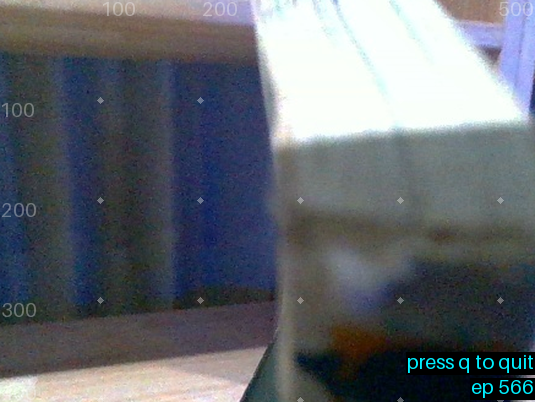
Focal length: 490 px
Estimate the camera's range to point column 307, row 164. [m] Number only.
0.07
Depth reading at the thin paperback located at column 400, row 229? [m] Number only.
0.06
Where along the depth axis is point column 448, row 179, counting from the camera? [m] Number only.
0.07
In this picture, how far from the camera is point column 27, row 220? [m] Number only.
0.69
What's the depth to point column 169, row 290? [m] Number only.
0.76
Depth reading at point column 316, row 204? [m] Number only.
0.07
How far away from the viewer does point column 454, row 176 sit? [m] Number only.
0.06
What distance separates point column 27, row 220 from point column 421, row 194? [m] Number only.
0.72
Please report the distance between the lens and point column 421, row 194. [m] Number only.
0.07
